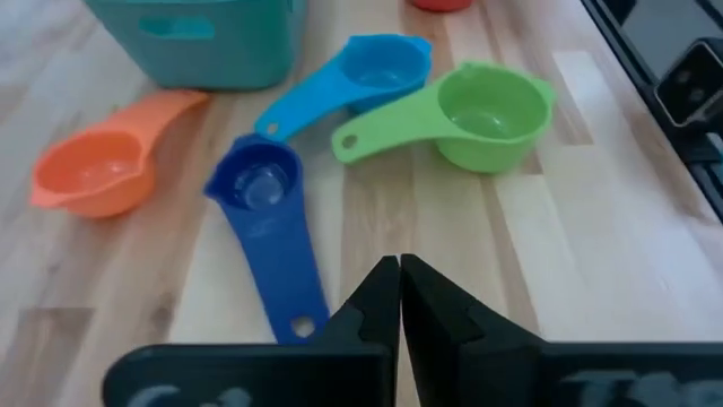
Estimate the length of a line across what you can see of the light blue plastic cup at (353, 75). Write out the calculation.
True size ≈ 12.2 cm
Edges: (269, 107), (430, 47)
Size in the image = sqrt((430 - 269)^2 + (107 - 47)^2) = 172 px
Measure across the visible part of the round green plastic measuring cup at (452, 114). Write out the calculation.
True size ≈ 10.6 cm
Edges: (374, 109), (550, 122)
Size in the image = sqrt((550 - 374)^2 + (122 - 109)^2) = 176 px
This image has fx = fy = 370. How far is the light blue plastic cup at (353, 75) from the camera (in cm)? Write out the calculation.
Distance = focal length * true size / size in the image = 370 * 12.2 / 172 = 26.2 cm
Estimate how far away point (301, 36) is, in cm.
32.6
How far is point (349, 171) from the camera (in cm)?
24.6
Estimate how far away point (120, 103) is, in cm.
28.8
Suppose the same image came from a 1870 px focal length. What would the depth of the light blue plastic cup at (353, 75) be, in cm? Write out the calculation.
Distance = focal length * true size / size in the image = 1870 * 12.2 / 172 = 132.6 cm
